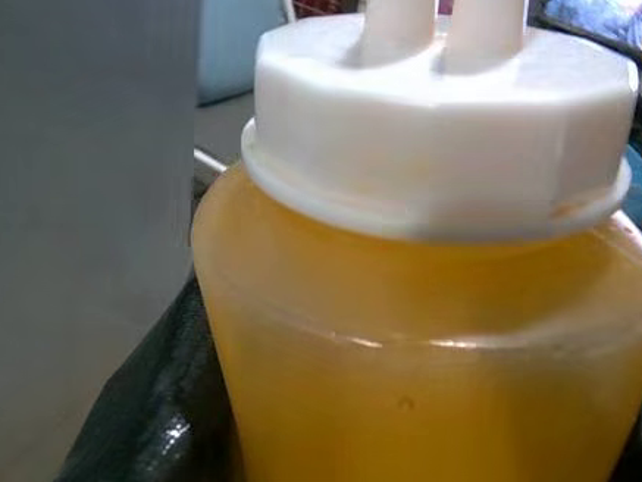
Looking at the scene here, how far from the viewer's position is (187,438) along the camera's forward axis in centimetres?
5.6

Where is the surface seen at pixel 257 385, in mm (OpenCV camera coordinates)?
(-6, 15, 60)

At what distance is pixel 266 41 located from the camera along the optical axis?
6.8 centimetres

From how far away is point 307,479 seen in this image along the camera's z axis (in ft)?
0.201

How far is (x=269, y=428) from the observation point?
6.1 cm

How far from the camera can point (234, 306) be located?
0.060 metres

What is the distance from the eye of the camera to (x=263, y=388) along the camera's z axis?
6.0 cm

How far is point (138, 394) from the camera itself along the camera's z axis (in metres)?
0.059

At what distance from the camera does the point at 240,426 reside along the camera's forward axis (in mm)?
64

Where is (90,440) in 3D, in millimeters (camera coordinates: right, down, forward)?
(-22, 19, 56)

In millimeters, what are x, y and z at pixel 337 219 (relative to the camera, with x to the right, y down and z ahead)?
(2, -2, 60)

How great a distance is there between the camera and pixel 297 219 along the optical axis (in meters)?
0.063
